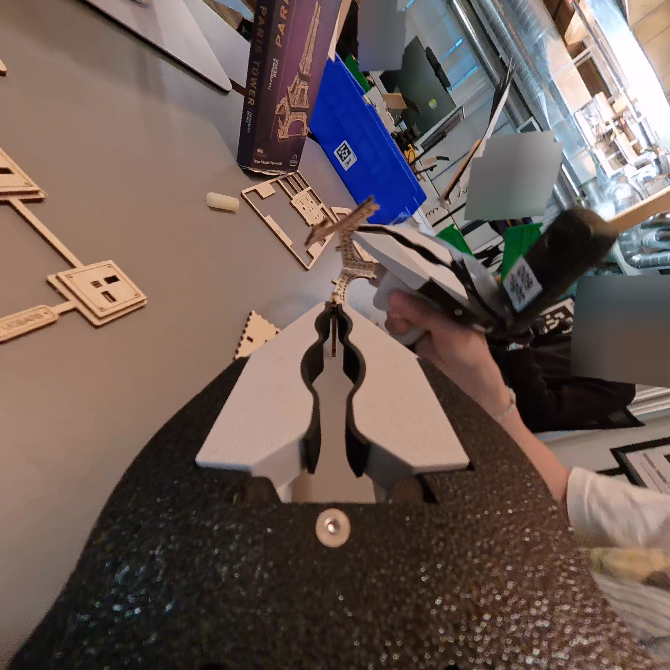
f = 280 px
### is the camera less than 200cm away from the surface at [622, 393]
yes

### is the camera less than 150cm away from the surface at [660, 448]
yes

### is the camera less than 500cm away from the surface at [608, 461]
yes

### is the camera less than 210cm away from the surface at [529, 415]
yes

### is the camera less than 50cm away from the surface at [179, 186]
yes

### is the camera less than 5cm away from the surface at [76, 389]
no

